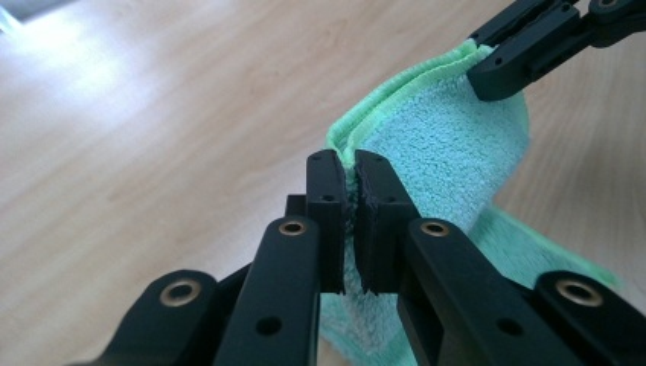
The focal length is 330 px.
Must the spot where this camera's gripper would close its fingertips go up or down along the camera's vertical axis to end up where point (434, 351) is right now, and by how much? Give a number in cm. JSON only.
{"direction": "down", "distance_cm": 2.6}

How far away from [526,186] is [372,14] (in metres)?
0.21

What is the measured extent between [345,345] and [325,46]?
24.1cm

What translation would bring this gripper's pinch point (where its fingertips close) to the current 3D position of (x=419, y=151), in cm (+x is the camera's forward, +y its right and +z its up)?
(1.1, 2.6, 1.8)

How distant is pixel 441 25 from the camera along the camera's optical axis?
1.051 feet

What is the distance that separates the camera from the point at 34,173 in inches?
8.39

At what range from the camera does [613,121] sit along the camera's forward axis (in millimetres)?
262

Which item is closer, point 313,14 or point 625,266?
point 625,266

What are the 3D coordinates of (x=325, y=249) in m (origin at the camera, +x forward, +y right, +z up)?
(0.083, 0.001, -0.017)

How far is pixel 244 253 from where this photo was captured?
191mm

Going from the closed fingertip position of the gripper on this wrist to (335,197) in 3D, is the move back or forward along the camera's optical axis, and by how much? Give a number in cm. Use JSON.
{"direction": "back", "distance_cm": 2.9}

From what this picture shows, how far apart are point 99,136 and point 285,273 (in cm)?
23.1

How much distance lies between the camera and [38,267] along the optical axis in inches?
7.16

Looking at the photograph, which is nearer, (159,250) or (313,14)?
(159,250)

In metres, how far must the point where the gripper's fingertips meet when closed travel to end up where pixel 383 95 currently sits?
0.04

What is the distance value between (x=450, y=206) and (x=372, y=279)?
0.189 ft

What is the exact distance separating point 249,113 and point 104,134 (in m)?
0.10

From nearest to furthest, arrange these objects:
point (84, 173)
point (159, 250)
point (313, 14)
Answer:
point (159, 250)
point (84, 173)
point (313, 14)

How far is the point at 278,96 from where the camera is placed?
0.26m

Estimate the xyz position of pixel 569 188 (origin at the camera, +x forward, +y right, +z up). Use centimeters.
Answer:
(22.6, 17.1, -0.4)

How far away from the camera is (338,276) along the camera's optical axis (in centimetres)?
8.5

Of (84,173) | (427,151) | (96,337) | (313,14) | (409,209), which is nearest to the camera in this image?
(409,209)

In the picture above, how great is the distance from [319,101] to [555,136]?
0.18m

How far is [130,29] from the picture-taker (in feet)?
0.96

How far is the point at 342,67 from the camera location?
28.0 centimetres

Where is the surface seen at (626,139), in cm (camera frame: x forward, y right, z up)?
(25.3, 23.6, 3.3)

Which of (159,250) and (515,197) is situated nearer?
(159,250)
